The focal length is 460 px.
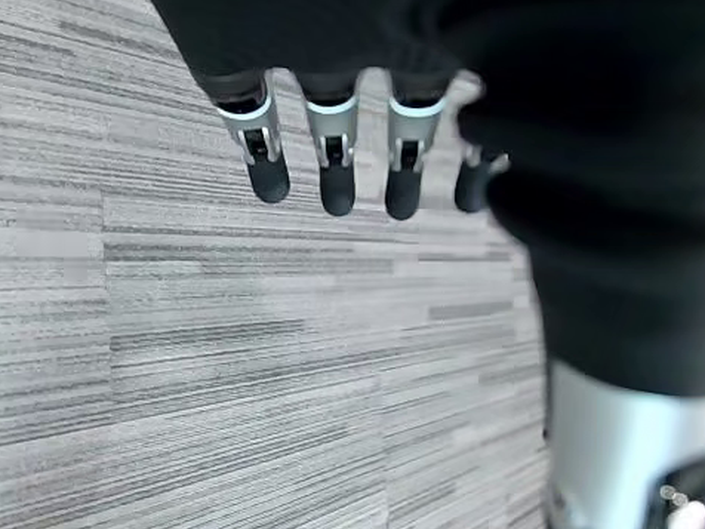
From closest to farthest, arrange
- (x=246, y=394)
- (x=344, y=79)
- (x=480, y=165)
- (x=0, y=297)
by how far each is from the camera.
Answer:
1. (x=344, y=79)
2. (x=480, y=165)
3. (x=0, y=297)
4. (x=246, y=394)

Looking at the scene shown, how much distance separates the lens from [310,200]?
782 mm

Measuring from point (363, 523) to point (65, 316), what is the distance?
22.84 inches

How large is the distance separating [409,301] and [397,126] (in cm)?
79.4

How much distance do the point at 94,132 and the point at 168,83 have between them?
4.61 inches

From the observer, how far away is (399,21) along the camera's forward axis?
62 millimetres

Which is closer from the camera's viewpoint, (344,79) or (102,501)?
(344,79)

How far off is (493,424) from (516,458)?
0.436ft

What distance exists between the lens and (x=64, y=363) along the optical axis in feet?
1.86

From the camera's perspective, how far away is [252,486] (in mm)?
696

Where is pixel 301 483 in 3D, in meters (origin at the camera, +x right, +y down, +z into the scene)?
(-0.079, 0.351, 0.744)

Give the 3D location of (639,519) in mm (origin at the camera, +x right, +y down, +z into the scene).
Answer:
(40, 36, 59)

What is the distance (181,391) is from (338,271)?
1.001 feet

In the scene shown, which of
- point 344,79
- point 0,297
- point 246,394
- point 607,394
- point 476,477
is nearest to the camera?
point 607,394

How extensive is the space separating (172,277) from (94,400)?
0.558 ft

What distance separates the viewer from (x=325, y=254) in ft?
2.61

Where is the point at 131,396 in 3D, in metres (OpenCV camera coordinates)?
(-0.270, 0.164, 0.606)

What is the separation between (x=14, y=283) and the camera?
0.55 meters

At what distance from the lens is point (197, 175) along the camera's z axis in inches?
26.47

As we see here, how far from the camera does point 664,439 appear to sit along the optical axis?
55 millimetres

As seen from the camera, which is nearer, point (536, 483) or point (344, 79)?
point (344, 79)

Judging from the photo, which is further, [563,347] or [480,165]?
[480,165]

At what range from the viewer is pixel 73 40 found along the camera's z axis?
0.59 metres
